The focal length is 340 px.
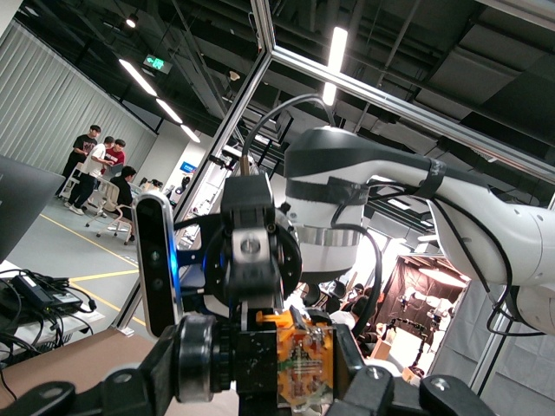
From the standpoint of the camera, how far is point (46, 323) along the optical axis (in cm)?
96.2

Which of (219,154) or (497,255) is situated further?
(219,154)

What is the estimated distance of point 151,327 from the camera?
8.01 inches

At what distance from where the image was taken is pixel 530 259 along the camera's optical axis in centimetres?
43.7

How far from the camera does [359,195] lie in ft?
1.374

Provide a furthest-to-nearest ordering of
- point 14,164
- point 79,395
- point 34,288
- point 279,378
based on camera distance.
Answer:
point 34,288, point 14,164, point 279,378, point 79,395

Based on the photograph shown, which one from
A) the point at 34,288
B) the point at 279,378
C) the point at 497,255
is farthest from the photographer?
the point at 34,288

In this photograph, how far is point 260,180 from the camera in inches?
8.55

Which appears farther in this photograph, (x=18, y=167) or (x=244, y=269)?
(x=18, y=167)

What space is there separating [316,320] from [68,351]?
1.052 metres

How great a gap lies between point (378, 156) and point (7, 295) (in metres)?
1.053

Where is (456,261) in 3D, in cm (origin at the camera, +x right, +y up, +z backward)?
(25.9, -7.3, -49.1)

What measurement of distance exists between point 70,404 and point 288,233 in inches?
5.56

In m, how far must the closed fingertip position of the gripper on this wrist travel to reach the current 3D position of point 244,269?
0.034

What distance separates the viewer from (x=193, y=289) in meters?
0.221

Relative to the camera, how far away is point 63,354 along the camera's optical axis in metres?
0.913

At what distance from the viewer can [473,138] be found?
4.088 ft

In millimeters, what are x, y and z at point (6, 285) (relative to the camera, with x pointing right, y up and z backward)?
(-767, -207, -934)

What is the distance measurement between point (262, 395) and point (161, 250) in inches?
4.26

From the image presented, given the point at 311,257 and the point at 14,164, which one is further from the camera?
the point at 14,164

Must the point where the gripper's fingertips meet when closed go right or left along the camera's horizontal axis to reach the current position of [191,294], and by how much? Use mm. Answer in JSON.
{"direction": "left", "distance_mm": 48}

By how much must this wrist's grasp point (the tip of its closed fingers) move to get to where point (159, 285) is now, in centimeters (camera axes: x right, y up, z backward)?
(-6.3, 1.7, -3.9)

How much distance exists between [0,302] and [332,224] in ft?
3.167

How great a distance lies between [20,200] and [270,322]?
3.361 ft

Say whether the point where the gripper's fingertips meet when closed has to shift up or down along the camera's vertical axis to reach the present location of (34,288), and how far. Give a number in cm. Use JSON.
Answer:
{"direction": "down", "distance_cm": 16.1}

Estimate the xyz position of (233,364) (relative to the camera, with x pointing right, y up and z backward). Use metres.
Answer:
(-0.019, -0.061, -0.134)

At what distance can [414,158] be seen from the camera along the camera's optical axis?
42.6cm
